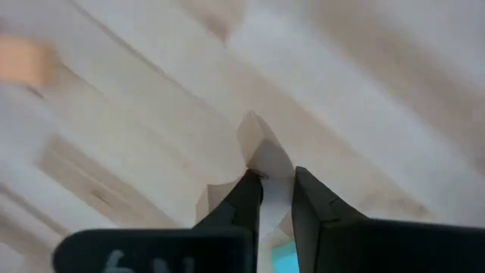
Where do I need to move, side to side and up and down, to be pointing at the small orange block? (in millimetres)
Left by 168mm; up by 50mm
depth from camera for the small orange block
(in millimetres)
175mm
